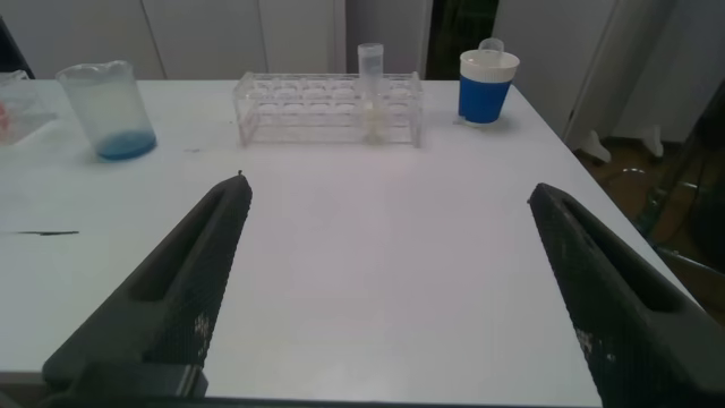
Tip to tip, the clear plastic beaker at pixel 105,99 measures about 11.6cm.
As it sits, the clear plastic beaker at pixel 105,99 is 10.3cm tall.
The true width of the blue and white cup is 6.8cm.
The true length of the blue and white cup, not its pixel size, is 11.7cm.
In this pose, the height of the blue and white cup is 9.5cm.
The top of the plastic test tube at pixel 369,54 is 11.1cm above the table.
